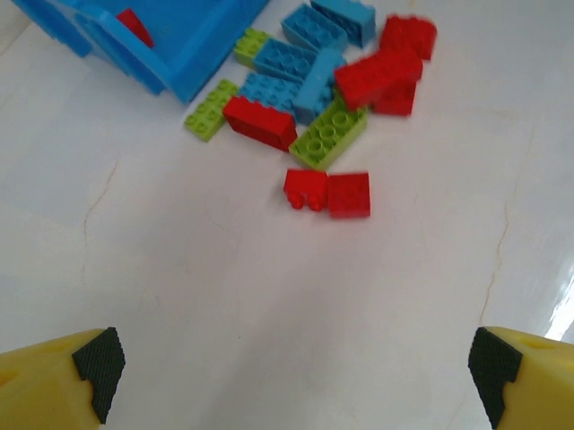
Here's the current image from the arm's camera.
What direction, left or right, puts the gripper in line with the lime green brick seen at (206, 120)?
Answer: left
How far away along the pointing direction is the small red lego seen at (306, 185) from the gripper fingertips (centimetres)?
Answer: 18.5
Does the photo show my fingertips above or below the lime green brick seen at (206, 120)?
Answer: below
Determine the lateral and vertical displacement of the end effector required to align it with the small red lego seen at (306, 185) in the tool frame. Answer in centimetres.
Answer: right by 1.1, down by 2.6
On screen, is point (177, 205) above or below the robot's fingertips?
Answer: above
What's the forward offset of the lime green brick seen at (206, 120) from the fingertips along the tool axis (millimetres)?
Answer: 278
